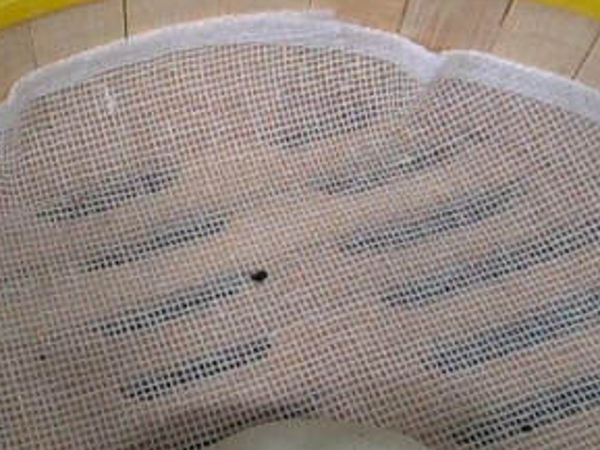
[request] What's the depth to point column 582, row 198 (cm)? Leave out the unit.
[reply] 16.4
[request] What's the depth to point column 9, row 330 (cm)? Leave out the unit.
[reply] 13.6
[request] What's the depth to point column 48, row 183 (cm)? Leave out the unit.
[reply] 14.9
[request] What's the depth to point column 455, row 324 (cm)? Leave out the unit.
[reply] 15.1
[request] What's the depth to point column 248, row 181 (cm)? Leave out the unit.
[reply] 16.1
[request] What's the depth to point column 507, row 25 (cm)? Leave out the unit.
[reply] 15.7
